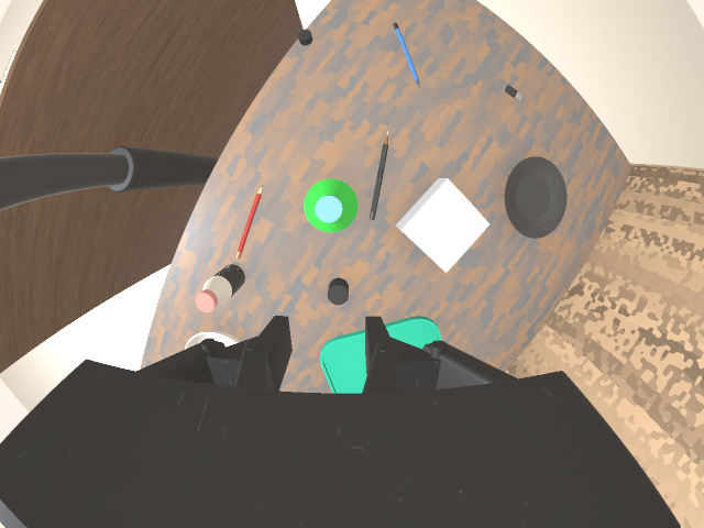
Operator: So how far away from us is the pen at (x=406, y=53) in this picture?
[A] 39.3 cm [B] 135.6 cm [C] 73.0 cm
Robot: A
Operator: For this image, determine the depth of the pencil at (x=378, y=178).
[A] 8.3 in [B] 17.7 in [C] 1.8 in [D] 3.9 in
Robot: B
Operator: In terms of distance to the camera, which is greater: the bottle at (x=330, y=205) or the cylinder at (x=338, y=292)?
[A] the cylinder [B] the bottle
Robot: A
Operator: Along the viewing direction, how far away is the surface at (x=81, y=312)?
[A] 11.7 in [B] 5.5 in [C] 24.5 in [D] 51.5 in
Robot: C
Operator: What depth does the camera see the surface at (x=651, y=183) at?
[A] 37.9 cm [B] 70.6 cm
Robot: A
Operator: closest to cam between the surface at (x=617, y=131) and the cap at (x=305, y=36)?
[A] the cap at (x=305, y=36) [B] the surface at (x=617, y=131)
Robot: A
